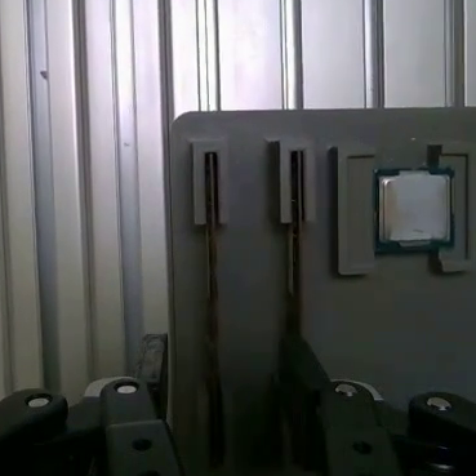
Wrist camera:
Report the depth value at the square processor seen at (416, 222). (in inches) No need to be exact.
The depth is 9 inches.
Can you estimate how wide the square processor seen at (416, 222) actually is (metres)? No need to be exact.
Approximately 0.03 metres.
